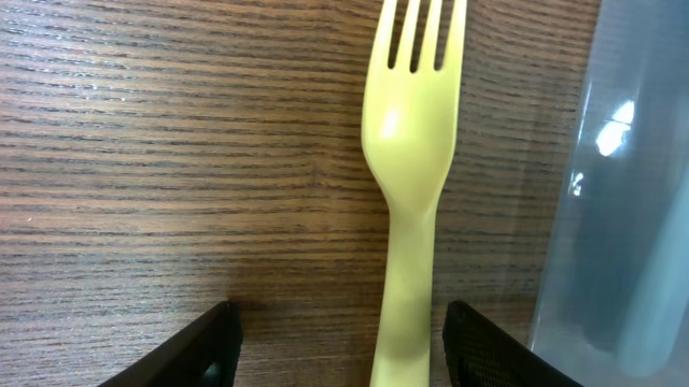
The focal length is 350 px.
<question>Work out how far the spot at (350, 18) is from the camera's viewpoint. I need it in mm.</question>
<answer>Its depth is about 87mm.</answer>
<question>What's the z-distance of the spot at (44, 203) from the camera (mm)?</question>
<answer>Looks like 84mm.</answer>
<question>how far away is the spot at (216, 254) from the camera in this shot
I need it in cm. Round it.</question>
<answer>Maybe 9cm.</answer>
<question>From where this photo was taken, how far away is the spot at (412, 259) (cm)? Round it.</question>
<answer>Depth: 10cm.</answer>
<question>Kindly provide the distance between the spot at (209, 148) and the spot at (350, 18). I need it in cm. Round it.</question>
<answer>It comes to 5cm.</answer>
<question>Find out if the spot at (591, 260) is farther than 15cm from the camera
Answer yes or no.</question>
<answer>no</answer>
